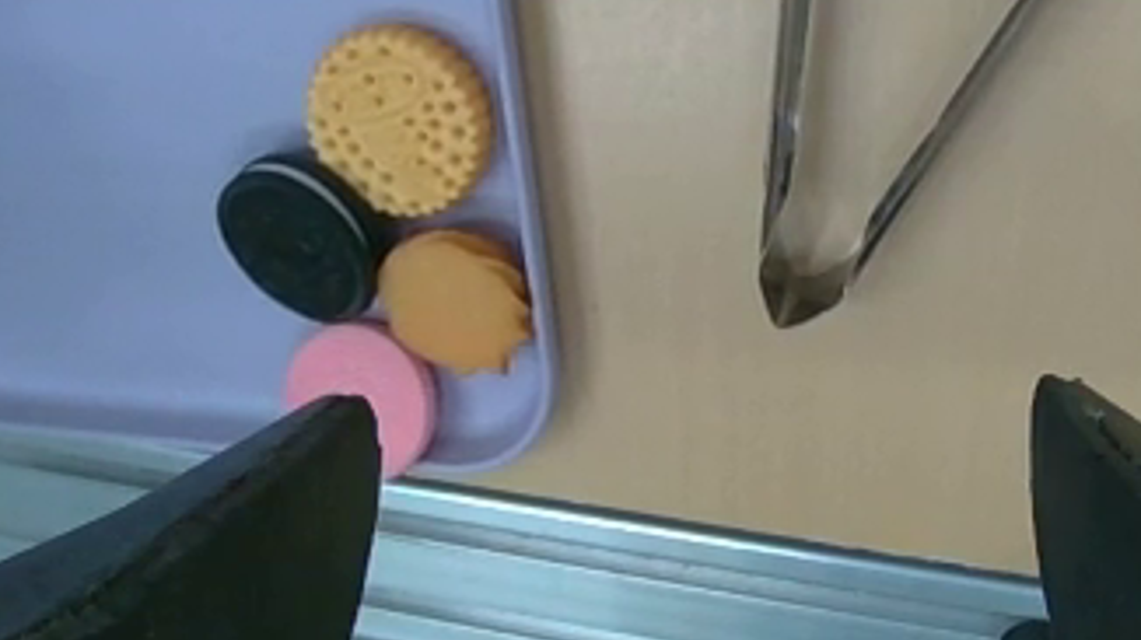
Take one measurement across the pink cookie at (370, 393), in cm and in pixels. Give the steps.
Real span: about 4.2 cm
Edge pixels: (305, 347), (430, 436)
Span in pixels = sqrt((430 - 305)^2 + (436 - 347)^2) = 153 px
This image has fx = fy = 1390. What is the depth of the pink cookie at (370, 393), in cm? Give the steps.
Depth = focal length * real span / span in pixels = 1390 * 4.2 / 153 = 38.2 cm
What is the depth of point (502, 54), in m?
0.318
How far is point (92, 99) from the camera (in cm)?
36.5
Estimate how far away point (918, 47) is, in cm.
30.6
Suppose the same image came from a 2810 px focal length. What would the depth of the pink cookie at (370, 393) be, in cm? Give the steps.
Depth = focal length * real span / span in pixels = 2810 * 4.2 / 153 = 77.1 cm
